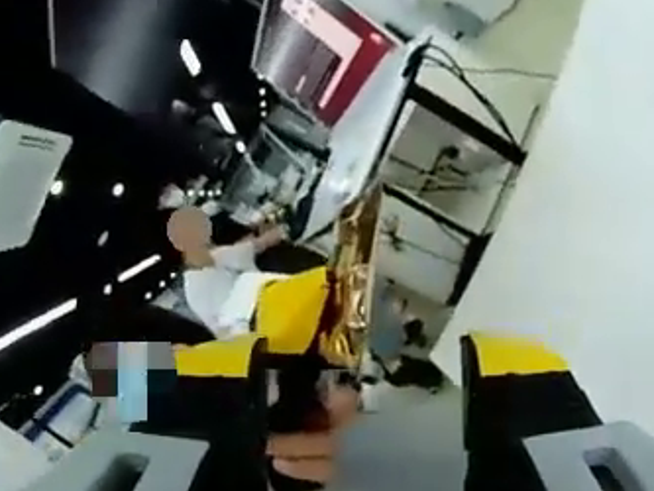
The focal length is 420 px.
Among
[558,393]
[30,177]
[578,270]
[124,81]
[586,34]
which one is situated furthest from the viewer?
[30,177]

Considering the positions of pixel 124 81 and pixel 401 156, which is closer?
pixel 124 81

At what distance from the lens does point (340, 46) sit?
1.883 ft

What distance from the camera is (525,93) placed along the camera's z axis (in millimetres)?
2125

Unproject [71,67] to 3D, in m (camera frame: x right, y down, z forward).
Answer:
(-0.577, -0.353, 0.729)

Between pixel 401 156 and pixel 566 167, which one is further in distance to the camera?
pixel 401 156

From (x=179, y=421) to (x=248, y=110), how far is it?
470.5 centimetres

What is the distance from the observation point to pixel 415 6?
3.707m

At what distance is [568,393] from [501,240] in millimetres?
401

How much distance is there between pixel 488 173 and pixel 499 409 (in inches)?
87.43

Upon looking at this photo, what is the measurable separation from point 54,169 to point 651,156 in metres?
3.187

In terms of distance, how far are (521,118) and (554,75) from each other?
31.8 cm

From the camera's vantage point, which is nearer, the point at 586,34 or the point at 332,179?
the point at 586,34

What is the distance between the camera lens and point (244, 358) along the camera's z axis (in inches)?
3.96

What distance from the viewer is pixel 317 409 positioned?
9.05 inches

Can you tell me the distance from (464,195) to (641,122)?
6.666 ft

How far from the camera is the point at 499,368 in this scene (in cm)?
8.8

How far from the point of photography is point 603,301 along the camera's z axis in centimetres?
26.4

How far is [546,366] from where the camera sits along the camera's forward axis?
8.6 centimetres

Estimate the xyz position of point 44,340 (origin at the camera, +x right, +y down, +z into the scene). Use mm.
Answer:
(-3511, 1388, 4245)

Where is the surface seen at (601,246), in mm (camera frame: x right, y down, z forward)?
(224, 11, 290)

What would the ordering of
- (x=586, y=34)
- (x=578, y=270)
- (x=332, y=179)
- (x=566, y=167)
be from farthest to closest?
(x=332, y=179), (x=586, y=34), (x=566, y=167), (x=578, y=270)

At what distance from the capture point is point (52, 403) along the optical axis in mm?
4684
